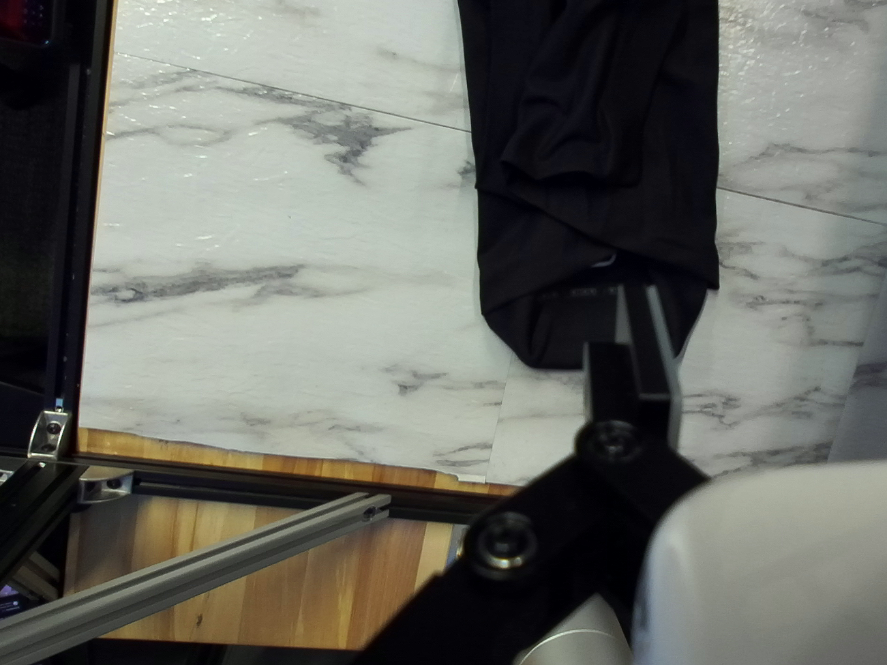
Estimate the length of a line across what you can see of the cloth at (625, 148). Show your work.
True size: about 18.6 cm
Opposite edges: (474, 148), (716, 148)
Size in the image = 716 - 474 = 242 px
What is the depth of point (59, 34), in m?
0.459
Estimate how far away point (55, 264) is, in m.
0.511
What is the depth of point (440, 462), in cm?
58.7
